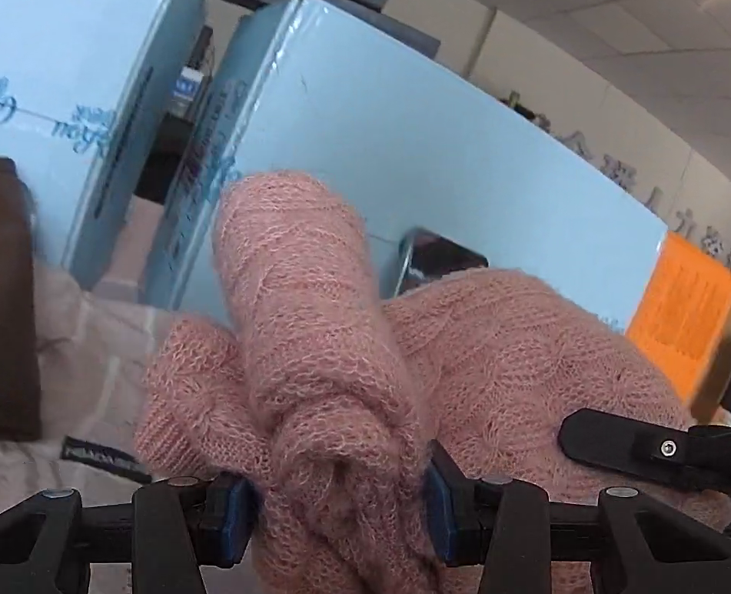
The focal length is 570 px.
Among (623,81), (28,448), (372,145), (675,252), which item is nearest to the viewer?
(28,448)

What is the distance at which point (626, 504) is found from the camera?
8.7 cm

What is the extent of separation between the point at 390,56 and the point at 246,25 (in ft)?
0.47

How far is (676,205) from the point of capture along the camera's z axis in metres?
4.69

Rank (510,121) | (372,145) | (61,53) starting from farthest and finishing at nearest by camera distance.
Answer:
(510,121), (372,145), (61,53)

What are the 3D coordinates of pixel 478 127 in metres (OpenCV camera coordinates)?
(0.089, -0.132, 0.430)

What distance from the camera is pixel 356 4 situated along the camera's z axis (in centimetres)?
42.7

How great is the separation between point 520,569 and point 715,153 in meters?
5.53

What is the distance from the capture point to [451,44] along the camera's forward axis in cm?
398.2

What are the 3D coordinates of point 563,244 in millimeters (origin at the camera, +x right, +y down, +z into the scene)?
(182, -49, 509)

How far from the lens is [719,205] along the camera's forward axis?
15.747ft

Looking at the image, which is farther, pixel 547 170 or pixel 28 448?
pixel 547 170

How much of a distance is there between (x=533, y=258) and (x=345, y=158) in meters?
0.20

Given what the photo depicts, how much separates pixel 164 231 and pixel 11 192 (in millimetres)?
194

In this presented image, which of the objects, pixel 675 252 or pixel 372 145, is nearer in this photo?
pixel 372 145

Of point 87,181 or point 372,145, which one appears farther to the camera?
point 372,145

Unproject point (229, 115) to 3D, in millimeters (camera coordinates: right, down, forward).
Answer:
(-96, -130, 387)

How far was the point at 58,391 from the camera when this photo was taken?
0.27 meters

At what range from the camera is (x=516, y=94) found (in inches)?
156.69

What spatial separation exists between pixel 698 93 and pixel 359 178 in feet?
13.94

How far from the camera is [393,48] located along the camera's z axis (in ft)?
1.25

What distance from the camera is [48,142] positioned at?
1.090 feet

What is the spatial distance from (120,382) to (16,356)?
8.6 centimetres
